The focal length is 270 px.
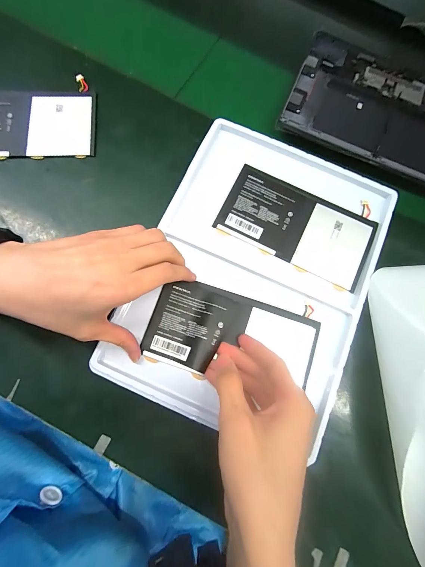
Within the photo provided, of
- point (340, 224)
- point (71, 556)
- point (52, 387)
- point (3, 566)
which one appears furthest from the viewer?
point (340, 224)

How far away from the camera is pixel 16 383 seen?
0.266 metres

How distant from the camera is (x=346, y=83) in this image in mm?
358

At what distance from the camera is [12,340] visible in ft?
0.903

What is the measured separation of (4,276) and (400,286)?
354mm

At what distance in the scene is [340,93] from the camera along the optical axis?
355mm

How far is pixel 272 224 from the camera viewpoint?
312 mm

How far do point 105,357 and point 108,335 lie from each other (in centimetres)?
4.0

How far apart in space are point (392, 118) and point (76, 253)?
41.1cm

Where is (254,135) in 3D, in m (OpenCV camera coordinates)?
(0.051, -0.180, 0.328)

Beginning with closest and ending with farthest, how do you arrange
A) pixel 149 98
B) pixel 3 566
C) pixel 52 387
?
1. pixel 3 566
2. pixel 52 387
3. pixel 149 98

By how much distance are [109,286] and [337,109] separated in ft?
1.166

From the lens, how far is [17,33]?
0.375 metres

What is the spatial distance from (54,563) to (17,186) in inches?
14.28

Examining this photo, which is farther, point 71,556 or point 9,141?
point 9,141

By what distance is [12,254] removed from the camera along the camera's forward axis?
0.201 meters

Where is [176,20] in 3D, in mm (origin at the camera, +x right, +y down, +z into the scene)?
(-55, -401, 413)

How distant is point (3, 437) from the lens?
0.261m

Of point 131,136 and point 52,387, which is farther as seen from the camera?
point 131,136

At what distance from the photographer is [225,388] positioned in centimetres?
19.5

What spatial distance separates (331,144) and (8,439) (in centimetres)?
47.8

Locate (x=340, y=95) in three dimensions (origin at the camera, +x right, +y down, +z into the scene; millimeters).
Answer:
(168, -246, 354)
